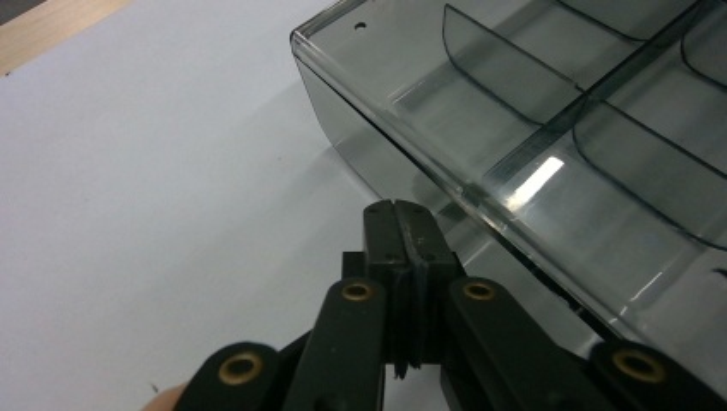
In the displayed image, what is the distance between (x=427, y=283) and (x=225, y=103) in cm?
13.3

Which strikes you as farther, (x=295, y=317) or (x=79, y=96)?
(x=79, y=96)

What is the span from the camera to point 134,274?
0.432 feet

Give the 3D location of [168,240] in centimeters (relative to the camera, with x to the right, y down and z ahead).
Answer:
(-7.2, 1.3, 13.7)

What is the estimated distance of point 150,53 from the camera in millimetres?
187

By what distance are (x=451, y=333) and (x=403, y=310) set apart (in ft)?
0.04

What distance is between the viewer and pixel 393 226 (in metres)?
0.09

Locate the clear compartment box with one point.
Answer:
[547, 161]

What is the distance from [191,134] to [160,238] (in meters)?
0.05

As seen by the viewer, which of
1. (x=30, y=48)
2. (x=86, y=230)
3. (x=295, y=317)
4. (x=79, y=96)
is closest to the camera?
(x=295, y=317)

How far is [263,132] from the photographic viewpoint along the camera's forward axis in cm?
15.5

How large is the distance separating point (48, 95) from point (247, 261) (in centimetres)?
14.5

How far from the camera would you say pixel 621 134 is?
132 mm

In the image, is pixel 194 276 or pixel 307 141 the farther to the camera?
pixel 307 141

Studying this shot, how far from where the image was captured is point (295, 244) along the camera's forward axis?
0.427ft

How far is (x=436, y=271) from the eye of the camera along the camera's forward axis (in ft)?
0.24

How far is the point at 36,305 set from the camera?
0.426 ft

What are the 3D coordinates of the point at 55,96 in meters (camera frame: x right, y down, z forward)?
(-0.150, -0.053, 0.180)
